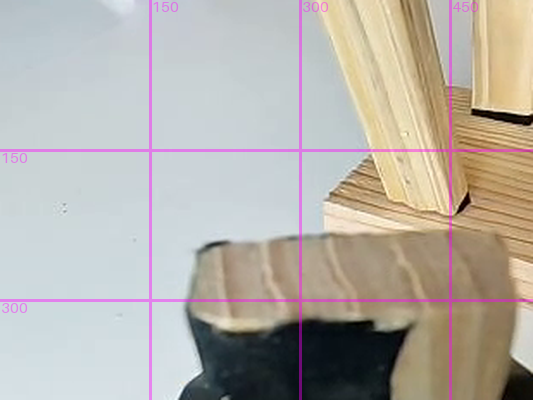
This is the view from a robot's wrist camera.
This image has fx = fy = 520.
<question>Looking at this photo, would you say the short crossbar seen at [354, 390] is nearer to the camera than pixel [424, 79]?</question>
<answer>yep</answer>
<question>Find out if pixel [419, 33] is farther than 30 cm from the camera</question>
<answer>nope</answer>
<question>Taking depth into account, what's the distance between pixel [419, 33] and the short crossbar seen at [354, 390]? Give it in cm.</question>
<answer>16.3</answer>
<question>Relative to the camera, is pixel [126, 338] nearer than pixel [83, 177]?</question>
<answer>yep</answer>
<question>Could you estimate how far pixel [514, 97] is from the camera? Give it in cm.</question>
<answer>27.5</answer>
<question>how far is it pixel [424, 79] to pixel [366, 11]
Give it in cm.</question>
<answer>3.2</answer>
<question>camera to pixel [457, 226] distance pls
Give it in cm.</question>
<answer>22.6</answer>
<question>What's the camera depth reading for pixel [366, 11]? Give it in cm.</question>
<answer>18.5</answer>
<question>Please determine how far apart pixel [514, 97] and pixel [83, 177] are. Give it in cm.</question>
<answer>26.8</answer>
